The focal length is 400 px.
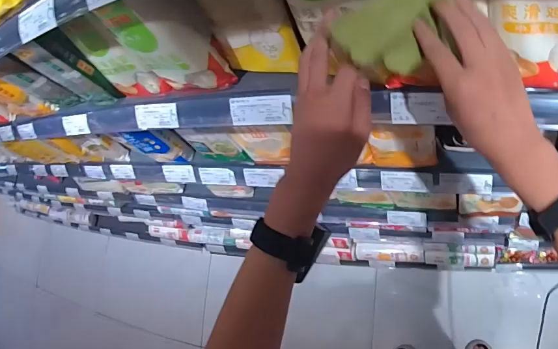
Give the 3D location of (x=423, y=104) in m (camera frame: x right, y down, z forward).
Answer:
(0.167, -0.084, 0.442)

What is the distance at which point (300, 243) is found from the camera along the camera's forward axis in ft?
1.286

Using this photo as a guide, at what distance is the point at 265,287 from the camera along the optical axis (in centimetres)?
36.3

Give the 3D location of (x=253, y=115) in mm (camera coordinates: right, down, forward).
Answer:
(-37, -79, 545)

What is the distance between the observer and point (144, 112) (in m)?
0.638

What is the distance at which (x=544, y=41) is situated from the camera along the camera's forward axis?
313 mm

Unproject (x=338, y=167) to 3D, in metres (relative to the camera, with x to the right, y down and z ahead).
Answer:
(0.059, -0.007, 0.393)

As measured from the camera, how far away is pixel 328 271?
5.085 ft

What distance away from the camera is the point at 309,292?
1.558 metres

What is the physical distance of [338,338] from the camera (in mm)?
1492

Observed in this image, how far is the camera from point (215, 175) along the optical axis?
2.870 ft

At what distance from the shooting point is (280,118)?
0.531 meters
